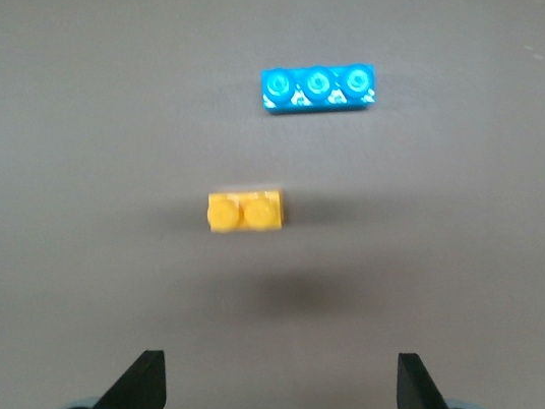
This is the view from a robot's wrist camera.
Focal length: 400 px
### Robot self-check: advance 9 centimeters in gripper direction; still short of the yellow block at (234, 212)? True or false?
true

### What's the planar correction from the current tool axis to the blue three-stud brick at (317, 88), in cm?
1.8 centimeters to the right; 14.8 centimeters up

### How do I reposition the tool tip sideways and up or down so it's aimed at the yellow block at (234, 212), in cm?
5.3 centimeters to the left; 4.7 centimeters up

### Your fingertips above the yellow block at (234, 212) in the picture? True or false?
false

